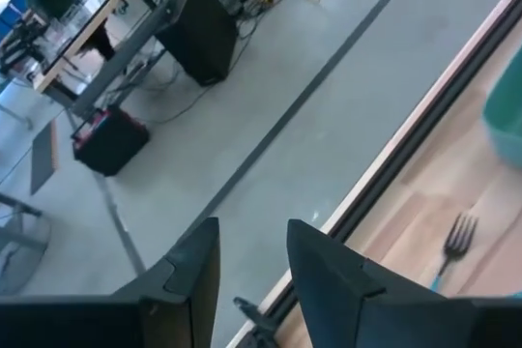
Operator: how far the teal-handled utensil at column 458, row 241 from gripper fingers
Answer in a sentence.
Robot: The distance separating the teal-handled utensil at column 458, row 241 from the fingertips is 37.1 cm.
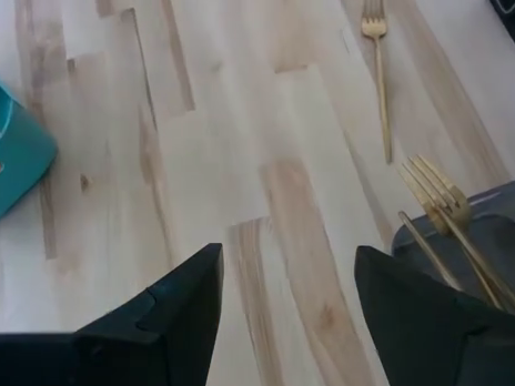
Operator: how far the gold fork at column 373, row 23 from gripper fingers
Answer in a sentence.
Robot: The distance separating the gold fork at column 373, row 23 from the fingertips is 34.5 cm.
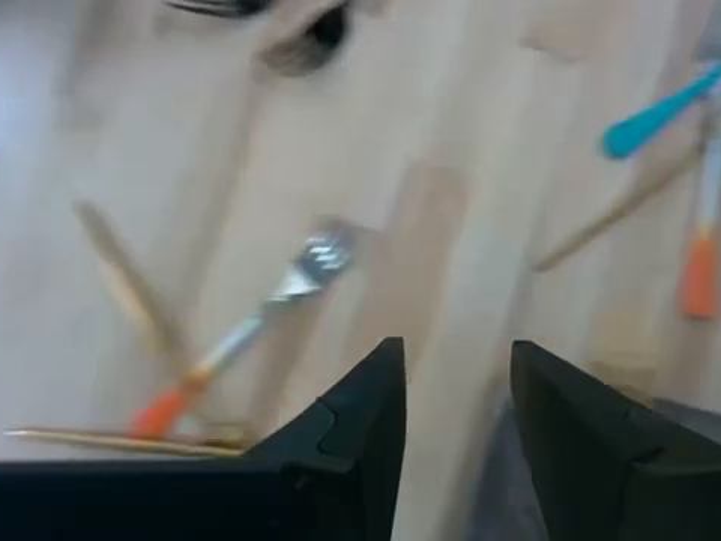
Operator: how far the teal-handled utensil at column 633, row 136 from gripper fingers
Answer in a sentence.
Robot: The distance separating the teal-handled utensil at column 633, row 136 from the fingertips is 25.2 cm.
